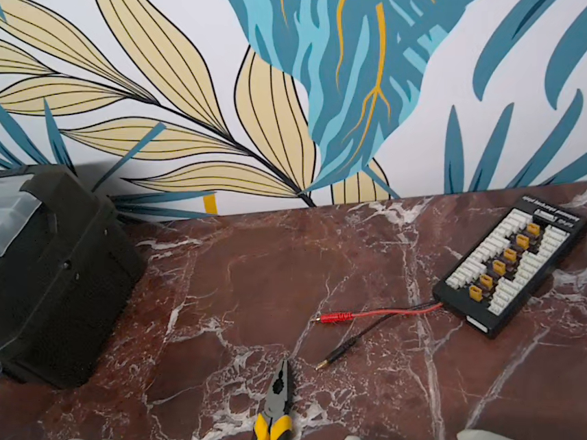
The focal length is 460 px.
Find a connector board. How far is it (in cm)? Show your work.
Position in the image: (502, 271)
Endpoints: (461, 314), (556, 207)
Span in the image = sqrt((556 - 461)^2 + (314 - 207)^2) = 143 px
Real span ≈ 14.2 cm
Depth = focal length * real span / span in the image = 460 * 14.2 / 143 = 45.7 cm
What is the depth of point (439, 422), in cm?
38.6
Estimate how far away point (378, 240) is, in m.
0.530
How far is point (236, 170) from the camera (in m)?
0.600
